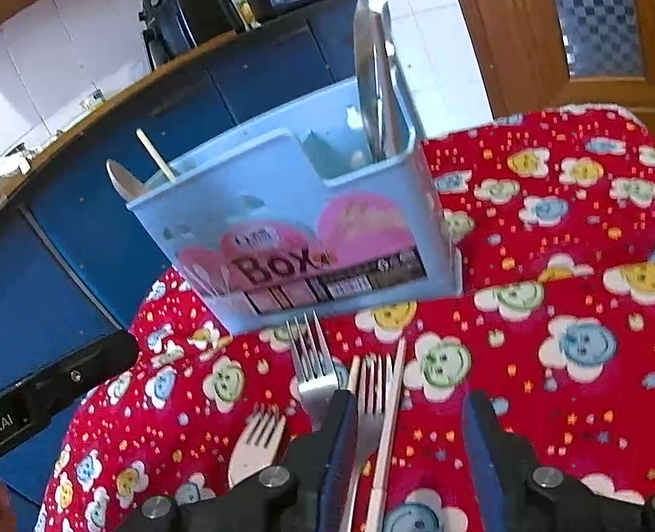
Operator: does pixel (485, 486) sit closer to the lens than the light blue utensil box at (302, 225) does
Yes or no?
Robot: Yes.
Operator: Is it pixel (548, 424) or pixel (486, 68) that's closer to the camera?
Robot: Pixel (548, 424).
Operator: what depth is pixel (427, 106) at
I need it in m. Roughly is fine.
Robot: 1.41 meters.
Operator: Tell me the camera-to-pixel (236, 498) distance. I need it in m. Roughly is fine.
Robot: 0.07 meters.
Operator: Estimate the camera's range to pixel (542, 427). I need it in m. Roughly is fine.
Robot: 0.15 meters.
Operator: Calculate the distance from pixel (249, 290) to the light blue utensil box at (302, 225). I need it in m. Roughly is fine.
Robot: 0.07 meters.
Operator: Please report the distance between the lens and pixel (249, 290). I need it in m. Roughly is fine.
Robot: 0.27 meters.
